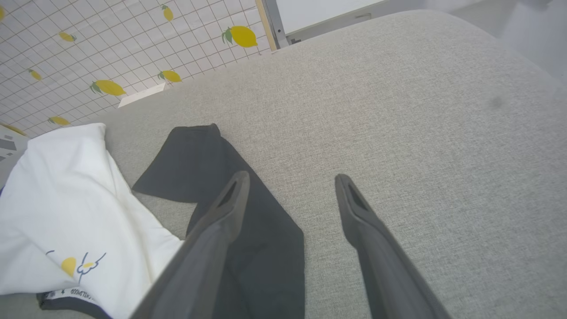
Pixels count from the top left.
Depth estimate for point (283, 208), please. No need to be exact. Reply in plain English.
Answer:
The camera's distance to point (283, 208) comes out to 8 inches.
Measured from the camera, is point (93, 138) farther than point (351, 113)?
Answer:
Yes
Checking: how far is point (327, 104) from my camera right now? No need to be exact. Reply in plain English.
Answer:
The camera sees point (327, 104) at a depth of 11 inches.
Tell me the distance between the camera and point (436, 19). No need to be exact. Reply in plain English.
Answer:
Point (436, 19) is at a depth of 13 inches.
